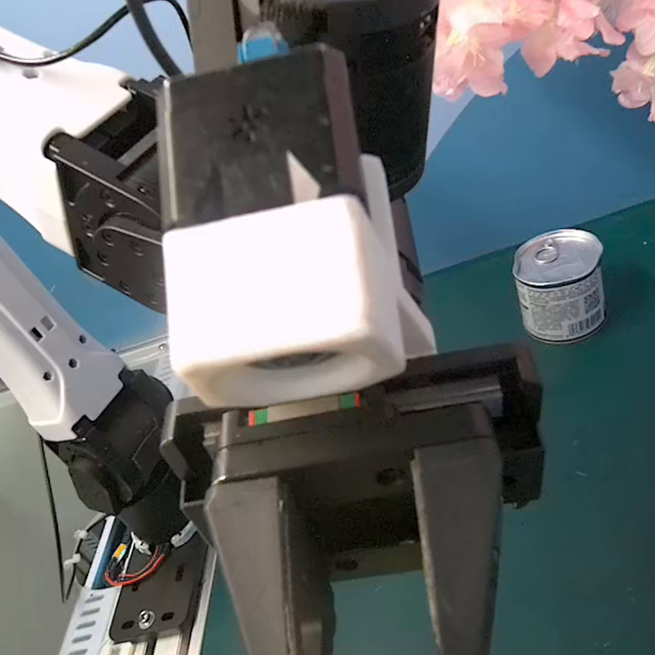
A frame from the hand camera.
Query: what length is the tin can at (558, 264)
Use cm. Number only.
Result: 9.8
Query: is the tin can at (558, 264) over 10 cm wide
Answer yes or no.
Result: no
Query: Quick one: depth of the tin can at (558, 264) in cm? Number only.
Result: 53.6
